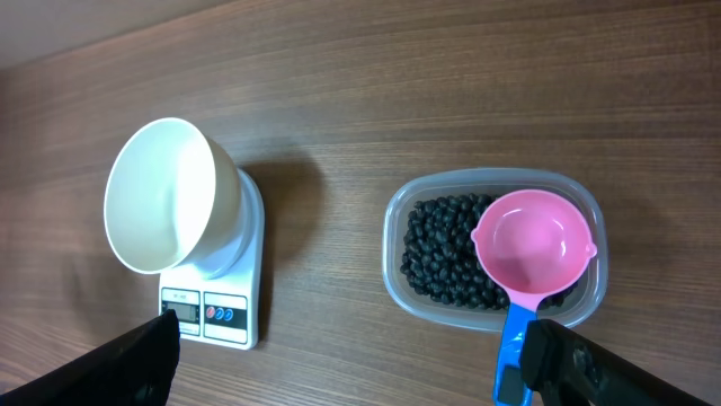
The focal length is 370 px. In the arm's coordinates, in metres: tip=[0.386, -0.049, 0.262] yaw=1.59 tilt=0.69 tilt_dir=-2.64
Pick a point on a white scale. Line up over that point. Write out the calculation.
White scale: pixel (208, 288)
Spot straight below the gripper: (455, 289)
Gap right in the image ~ -0.292 m
Gap up in the image ~ -0.010 m
Image right, in the arm's axes = (cos(yaw), sin(yaw)) = (cos(1.59), sin(1.59)) = (-0.019, 1.000)
Image up, in the arm's axes = (-sin(yaw), cos(yaw)) = (-1.000, -0.019)
Move = gap right * image right + gap up * image up = -0.292 * (-0.019, 1.000) + (-0.010) * (-1.000, -0.019) = (0.016, -0.292) m
Target = tip + move = (0.386, -0.049) + (0.016, -0.292) = (0.402, -0.341) m
Distance to move = sqrt(0.016**2 + (-0.292)**2) = 0.292 m
Lined up before the move (within 0.02 m)? 0.292 >= 0.02, so no
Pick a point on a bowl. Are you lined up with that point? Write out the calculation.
Bowl: pixel (491, 181)
Spot straight below the gripper: (455, 289)
Gap right in the image ~ 0.033 m
Gap up in the image ~ 0.084 m
Image right, in the arm's axes = (cos(yaw), sin(yaw)) = (cos(1.59), sin(1.59)) = (-0.019, 1.000)
Image up, in the arm's axes = (-sin(yaw), cos(yaw)) = (-1.000, -0.019)
Move = gap right * image right + gap up * image up = 0.033 * (-0.019, 1.000) + 0.084 * (-1.000, -0.019) = (-0.085, 0.031) m
Target = tip + move = (0.386, -0.049) + (-0.085, 0.031) = (0.301, -0.018) m
Distance to move = sqrt((-0.085)**2 + 0.031**2) = 0.090 m
Lined up (within 0.02 m)? 0.090 >= 0.02, so no
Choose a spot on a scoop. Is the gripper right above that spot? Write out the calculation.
Scoop: pixel (532, 238)
Spot straight below the gripper: (455, 289)
Gap right in the image ~ 0.060 m
Gap up in the image ~ 0.040 m
Image right, in the arm's axes = (cos(yaw), sin(yaw)) = (cos(1.59), sin(1.59)) = (-0.019, 1.000)
Image up, in the arm's axes = (-sin(yaw), cos(yaw)) = (-1.000, -0.019)
Move = gap right * image right + gap up * image up = 0.060 * (-0.019, 1.000) + 0.040 * (-1.000, -0.019) = (-0.041, 0.059) m
Target = tip + move = (0.386, -0.049) + (-0.041, 0.059) = (0.345, 0.010) m
Distance to move = sqrt((-0.041)**2 + 0.059**2) = 0.072 m
Lined up (within 0.02 m)? 0.072 >= 0.02, so no
